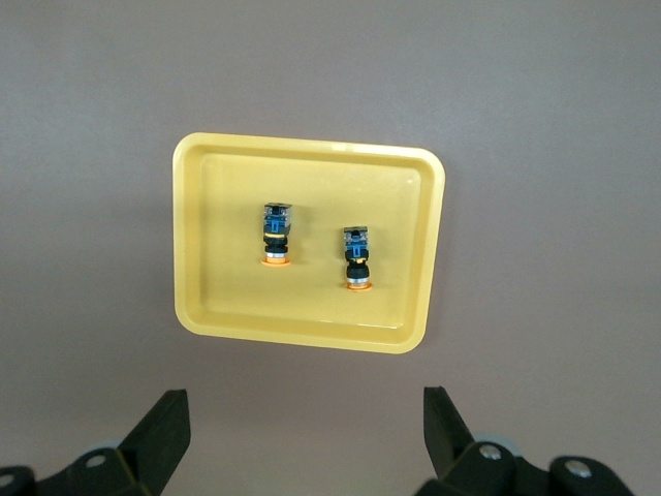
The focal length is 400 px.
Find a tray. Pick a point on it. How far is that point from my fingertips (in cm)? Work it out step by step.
Where the fingertips would meet: pixel (306, 395), depth ≈ 16.4 cm
Tray: pixel (338, 185), depth ≈ 51.0 cm
Forward = object depth − fingertip depth = 51.0 − 16.4 = 34.6 cm
Right of the fingertips ≈ 1.7 cm
Down from the fingertips ≈ -14.1 cm
Total distance = √(forward² + right² + down²) = √(34.6² + 1.7² + (-14.1)²) = 37.4 cm
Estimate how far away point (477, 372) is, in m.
0.548
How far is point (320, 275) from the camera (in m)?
0.537
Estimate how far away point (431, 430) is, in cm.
13.7
